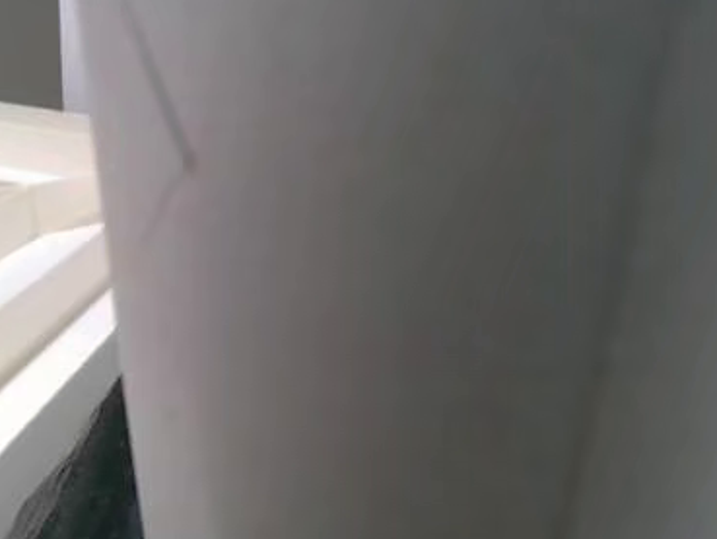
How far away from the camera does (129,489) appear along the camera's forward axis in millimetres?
63

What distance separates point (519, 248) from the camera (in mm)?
45

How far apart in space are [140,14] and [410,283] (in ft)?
0.077

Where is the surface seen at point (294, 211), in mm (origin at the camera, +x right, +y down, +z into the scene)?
(-4, -4, 47)

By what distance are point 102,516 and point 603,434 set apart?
0.127 feet

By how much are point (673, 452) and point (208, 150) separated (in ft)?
0.119

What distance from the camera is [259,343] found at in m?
0.051

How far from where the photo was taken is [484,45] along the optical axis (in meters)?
0.041

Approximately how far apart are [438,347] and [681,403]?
17mm

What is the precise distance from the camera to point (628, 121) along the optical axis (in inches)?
1.69

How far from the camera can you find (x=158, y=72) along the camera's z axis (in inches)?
1.90

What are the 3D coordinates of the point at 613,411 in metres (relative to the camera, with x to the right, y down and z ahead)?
(0.016, 0.009, 0.051)

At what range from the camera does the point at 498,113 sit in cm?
4.2

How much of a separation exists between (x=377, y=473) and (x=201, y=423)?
1.3 centimetres

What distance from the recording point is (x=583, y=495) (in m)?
0.053

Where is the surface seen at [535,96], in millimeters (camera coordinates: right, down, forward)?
(9, -9, 42)

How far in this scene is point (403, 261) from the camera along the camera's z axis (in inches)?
1.81
